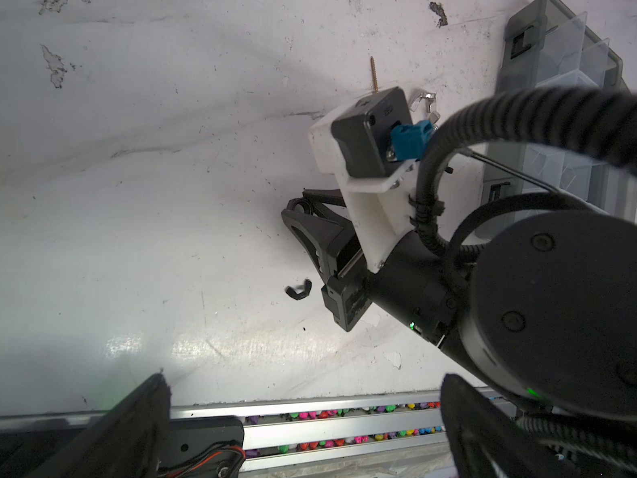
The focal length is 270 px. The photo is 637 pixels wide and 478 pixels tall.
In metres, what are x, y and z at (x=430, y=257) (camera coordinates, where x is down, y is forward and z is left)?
(0.011, 0.175, -0.070)

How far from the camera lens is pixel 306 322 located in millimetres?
278

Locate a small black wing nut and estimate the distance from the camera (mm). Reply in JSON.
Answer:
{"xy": [299, 291], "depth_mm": 275}

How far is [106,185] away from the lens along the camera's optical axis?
0.680 feet

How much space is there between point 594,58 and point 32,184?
0.657 meters

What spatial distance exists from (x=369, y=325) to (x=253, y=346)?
129 millimetres

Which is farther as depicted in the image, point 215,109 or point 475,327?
point 215,109

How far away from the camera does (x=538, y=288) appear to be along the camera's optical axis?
0.091 metres

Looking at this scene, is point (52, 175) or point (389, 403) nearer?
point (52, 175)

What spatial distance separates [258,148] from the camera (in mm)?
253

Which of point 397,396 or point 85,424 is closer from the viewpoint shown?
point 85,424

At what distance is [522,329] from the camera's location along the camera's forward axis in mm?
89

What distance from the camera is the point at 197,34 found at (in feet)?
0.754

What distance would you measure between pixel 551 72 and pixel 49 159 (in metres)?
0.567

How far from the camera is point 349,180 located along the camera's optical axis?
14.9 centimetres

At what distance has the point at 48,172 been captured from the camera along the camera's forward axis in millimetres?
193

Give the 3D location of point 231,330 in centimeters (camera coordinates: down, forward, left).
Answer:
(7.8, 24.9, 8.0)

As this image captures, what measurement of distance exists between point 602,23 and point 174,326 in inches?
30.90
